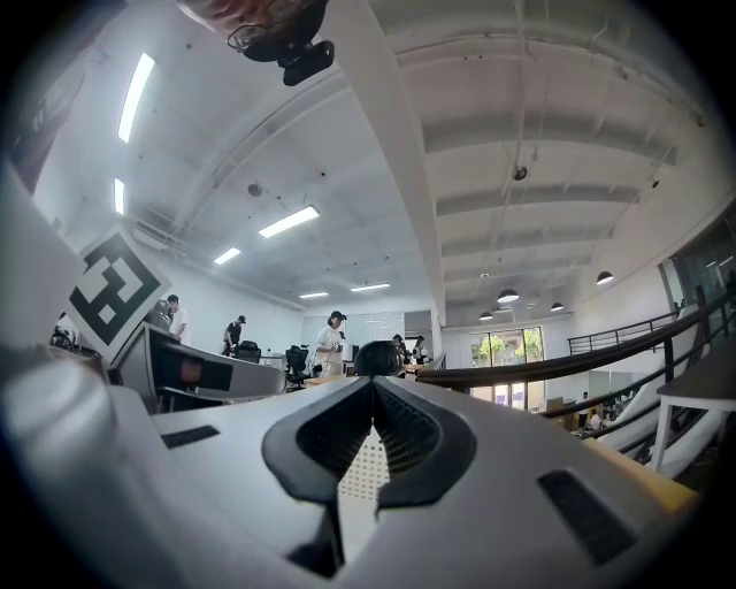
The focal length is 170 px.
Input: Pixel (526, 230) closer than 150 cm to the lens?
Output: nope
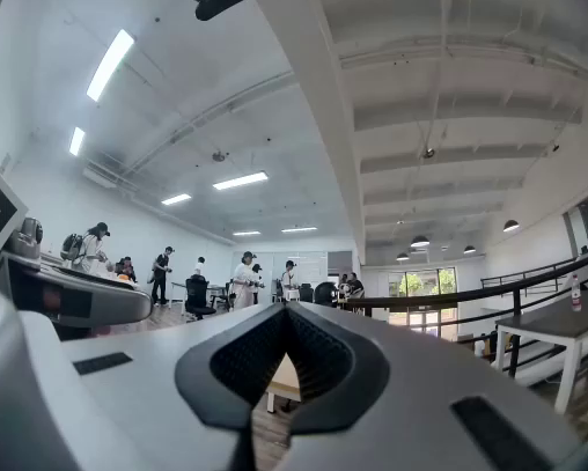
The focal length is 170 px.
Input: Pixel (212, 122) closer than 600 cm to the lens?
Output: yep
